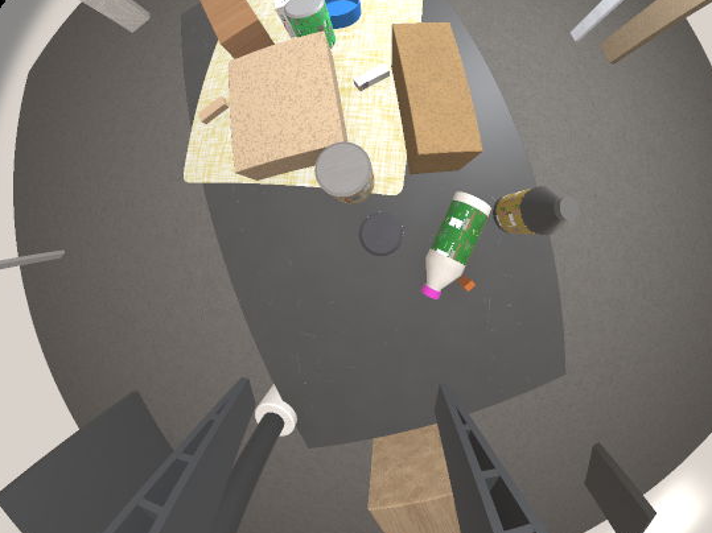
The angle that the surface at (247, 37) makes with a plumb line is 0 deg.
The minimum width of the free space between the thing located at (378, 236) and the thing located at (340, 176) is 3.5 cm.
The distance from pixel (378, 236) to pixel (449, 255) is 12.8 cm.
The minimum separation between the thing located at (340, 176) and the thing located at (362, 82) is 13.2 cm.
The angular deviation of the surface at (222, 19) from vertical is 90 deg.
